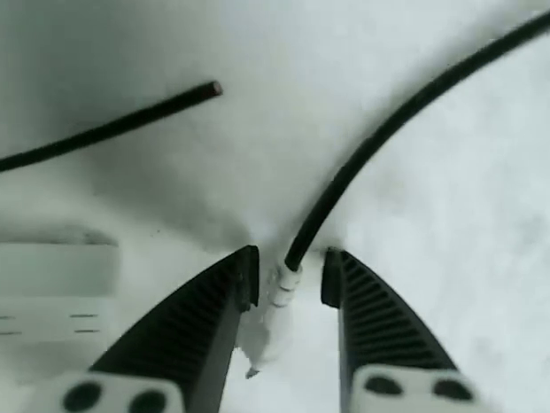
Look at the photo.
Q: Find the distance between the spot at (135,79) and the camera.
A. 3.2 cm
B. 8.9 cm
C. 6.3 cm
D. 4.5 cm
A: B. 8.9 cm
Q: Identify whichever of the spot at (237,300) and the spot at (177,369) lies farther from the camera.
A. the spot at (237,300)
B. the spot at (177,369)
A: A. the spot at (237,300)
Q: Can you tell how far the spot at (229,127) is from the camera?
A. 9.6 cm
B. 20.1 cm
A: A. 9.6 cm
Q: Estimate the distance between the camera and the spot at (167,278).
A. 65.9 cm
B. 14.3 cm
C. 6.6 cm
D. 30.6 cm
A: B. 14.3 cm
Q: Estimate the real-world distance between the spot at (177,369) and the spot at (50,397).
A. 3.4 cm
B. 2.3 cm
A: B. 2.3 cm
Q: Need to know the nearer one: the spot at (50,397) or the spot at (334,118).
A. the spot at (50,397)
B. the spot at (334,118)
A: A. the spot at (50,397)
Q: Judging from the image, how far is the spot at (237,300) from the spot at (135,79)?
A. 6.6 cm
B. 4.3 cm
C. 2.8 cm
A: A. 6.6 cm
